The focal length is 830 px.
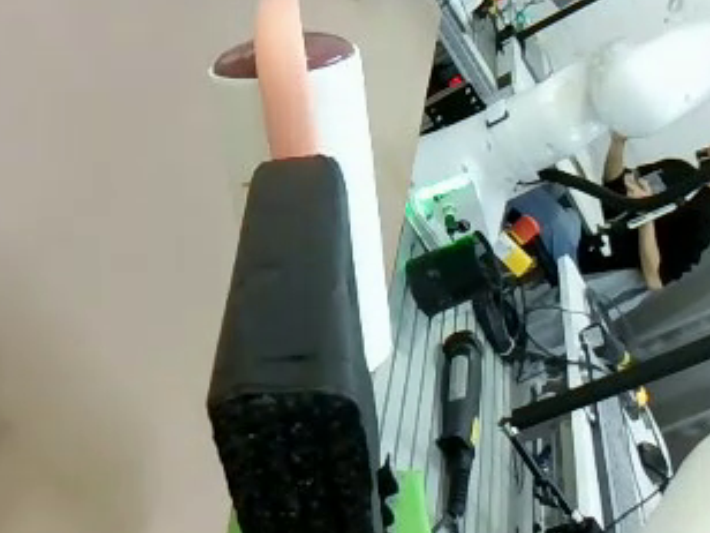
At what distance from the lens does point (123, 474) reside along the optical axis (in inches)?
11.98

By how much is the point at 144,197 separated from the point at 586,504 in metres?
0.881

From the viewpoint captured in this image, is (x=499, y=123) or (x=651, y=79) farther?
(x=499, y=123)

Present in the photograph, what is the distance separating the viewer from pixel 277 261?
0.117 meters

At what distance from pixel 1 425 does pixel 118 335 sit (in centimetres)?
7.9

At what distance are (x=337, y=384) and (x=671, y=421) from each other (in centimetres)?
405.1

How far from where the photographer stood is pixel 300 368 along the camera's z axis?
0.321ft

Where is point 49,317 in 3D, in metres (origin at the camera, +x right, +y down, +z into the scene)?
(-0.117, 0.019, 0.304)

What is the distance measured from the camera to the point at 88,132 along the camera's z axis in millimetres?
369

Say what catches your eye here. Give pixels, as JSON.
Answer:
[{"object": "white lint roller", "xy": [328, 148]}]

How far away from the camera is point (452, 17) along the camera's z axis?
2.273 metres

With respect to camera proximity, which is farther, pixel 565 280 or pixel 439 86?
pixel 439 86

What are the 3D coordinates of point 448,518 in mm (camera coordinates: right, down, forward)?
(104, 273, 874)

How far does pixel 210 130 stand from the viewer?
470 millimetres

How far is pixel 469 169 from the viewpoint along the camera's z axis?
114.4 cm

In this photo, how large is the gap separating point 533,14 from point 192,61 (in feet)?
9.177

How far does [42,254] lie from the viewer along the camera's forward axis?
31.4 cm

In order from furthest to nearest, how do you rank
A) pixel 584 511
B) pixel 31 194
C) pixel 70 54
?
pixel 584 511 > pixel 70 54 > pixel 31 194
